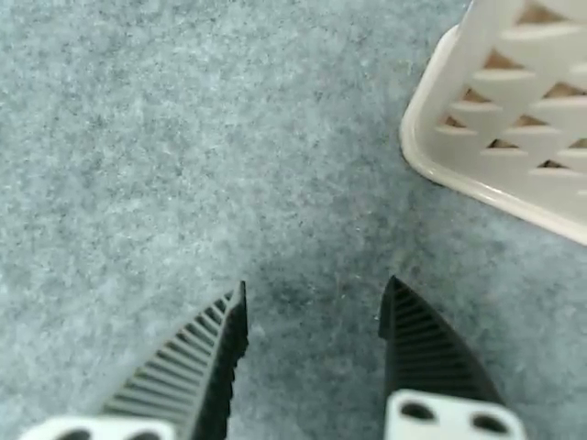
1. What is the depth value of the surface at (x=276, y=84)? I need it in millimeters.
151mm
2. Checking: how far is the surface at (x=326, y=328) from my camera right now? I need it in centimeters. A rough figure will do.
14cm
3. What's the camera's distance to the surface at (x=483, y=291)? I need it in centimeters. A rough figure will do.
14cm
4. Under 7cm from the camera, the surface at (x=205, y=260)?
Nope
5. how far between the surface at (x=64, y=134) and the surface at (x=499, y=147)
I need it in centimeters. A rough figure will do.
14cm
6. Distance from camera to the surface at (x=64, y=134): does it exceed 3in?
Yep
